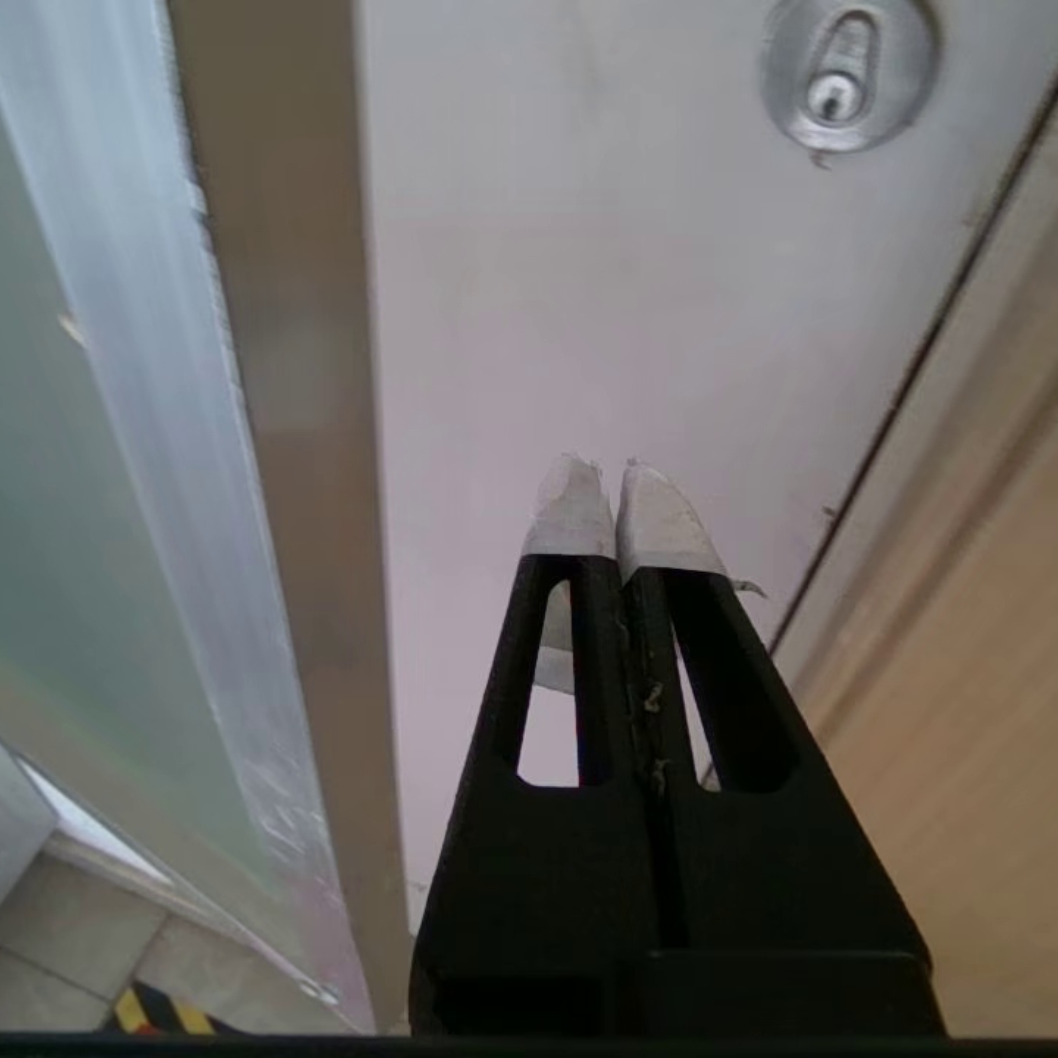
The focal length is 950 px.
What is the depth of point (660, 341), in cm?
37.6
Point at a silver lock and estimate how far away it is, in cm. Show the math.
Location: (850, 53)
Endpoints: (763, 77), (933, 77)
Apparent span = 933 - 763 = 170 px
Real span ≈ 4.9 cm
Depth = focal length · real span / apparent span = 950 · 4.9 / 170 = 27.4 cm
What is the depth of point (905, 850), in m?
0.261
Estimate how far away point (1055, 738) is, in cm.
20.4
